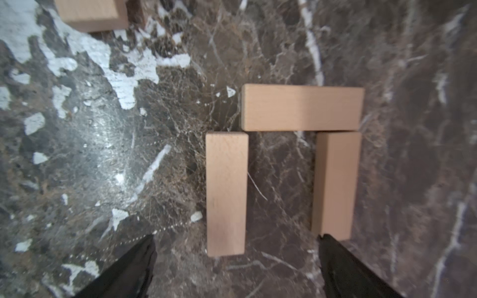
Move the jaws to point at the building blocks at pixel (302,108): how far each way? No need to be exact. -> 4 centimeters right / 6 centimeters up
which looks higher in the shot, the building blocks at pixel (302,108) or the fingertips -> the building blocks at pixel (302,108)
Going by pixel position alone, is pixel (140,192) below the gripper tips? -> no
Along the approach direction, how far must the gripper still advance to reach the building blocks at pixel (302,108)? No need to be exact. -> about 5 centimeters
